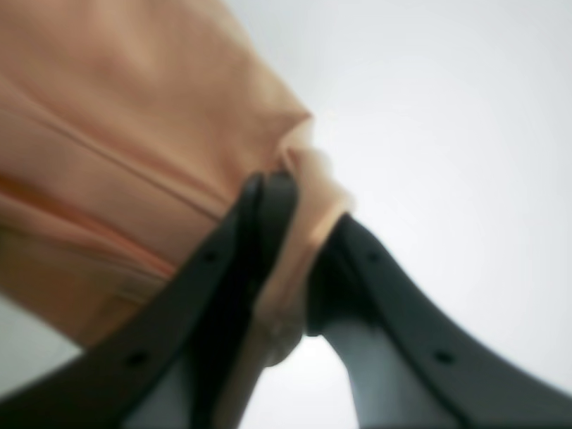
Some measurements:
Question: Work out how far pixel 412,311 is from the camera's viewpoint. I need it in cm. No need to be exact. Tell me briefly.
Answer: From the lens, pixel 412,311 is about 7cm away.

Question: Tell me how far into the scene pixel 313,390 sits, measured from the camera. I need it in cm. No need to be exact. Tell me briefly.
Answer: The camera's distance to pixel 313,390 comes out to 31cm.

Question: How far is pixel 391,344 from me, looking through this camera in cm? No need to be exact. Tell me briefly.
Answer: From the lens, pixel 391,344 is about 6cm away.

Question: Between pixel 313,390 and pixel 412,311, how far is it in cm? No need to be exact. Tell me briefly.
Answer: The estimated distance from pixel 313,390 to pixel 412,311 is 28cm.

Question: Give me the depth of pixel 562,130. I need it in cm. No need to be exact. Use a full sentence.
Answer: Seen from the camera, pixel 562,130 lies at a depth of 39cm.

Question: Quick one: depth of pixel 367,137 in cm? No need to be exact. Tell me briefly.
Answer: The depth at pixel 367,137 is 32cm.

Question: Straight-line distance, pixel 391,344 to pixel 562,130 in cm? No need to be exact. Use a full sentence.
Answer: The vector from pixel 391,344 to pixel 562,130 has a length of 44cm.

